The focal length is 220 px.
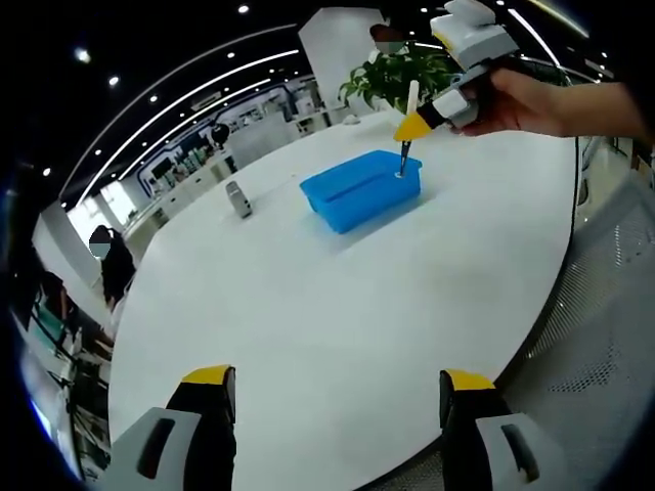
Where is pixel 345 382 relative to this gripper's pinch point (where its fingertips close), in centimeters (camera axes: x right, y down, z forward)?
(0.2, 4.1, 4.7)

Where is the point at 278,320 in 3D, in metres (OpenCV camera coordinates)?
(-0.067, 0.064, 0.228)

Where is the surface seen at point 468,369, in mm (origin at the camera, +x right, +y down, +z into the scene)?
(103, 85, 135)

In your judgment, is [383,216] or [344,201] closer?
[344,201]

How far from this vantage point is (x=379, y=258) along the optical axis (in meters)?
0.25

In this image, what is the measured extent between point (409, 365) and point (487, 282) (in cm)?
11.5

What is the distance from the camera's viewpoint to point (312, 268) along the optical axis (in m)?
0.27

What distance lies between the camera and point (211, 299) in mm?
292

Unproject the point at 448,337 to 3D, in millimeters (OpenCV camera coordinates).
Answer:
(94, 63, 160)

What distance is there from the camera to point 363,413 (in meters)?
0.14

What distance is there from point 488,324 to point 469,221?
0.487ft

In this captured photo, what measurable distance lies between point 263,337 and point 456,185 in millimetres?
364

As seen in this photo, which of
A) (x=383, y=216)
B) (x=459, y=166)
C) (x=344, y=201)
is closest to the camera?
(x=344, y=201)

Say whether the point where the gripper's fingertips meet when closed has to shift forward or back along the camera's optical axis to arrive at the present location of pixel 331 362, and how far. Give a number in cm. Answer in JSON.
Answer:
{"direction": "forward", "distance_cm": 6.3}

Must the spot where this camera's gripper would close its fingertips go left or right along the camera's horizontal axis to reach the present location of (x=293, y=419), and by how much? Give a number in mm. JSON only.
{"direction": "left", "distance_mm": 43}

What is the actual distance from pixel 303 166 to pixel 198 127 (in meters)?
5.13

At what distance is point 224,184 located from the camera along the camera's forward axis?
2.658 feet

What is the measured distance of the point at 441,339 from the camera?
0.16 m

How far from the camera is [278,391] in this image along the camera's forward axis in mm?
170

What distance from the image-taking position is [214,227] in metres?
0.49

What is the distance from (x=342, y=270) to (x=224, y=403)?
0.20 meters

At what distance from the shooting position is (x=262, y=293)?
0.27m

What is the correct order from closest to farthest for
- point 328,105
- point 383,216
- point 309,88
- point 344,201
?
point 344,201
point 383,216
point 328,105
point 309,88

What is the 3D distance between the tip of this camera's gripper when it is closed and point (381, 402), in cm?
6.4

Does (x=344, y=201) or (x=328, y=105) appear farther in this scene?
(x=328, y=105)

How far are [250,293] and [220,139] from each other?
207.45 inches

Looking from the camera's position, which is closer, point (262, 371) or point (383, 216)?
point (262, 371)
